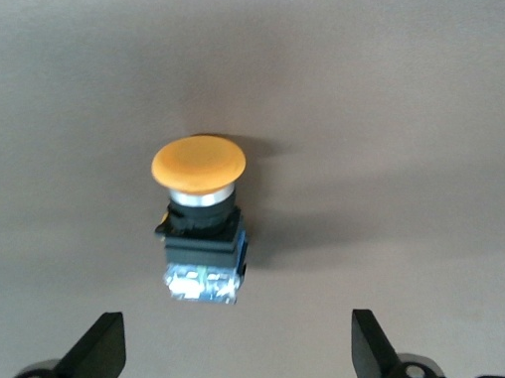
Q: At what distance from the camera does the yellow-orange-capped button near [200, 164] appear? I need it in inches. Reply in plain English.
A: The yellow-orange-capped button near [200, 164] is at a depth of 6.3 inches.
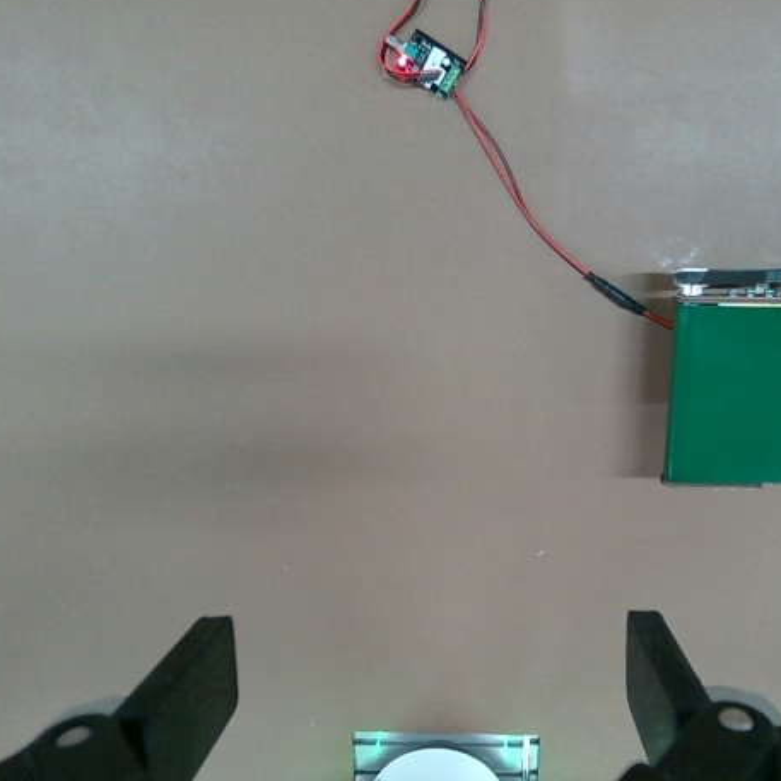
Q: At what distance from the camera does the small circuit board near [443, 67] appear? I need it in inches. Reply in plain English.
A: The small circuit board near [443, 67] is at a depth of 21.0 inches.
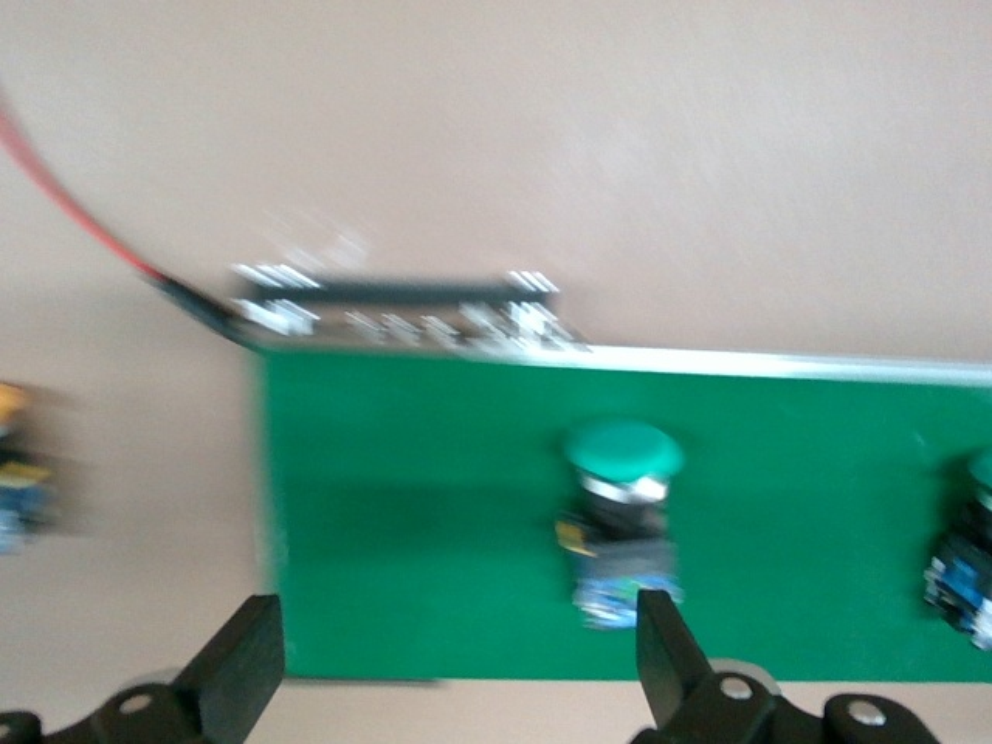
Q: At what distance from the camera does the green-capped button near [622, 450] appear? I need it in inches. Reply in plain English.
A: The green-capped button near [622, 450] is at a depth of 9.4 inches.
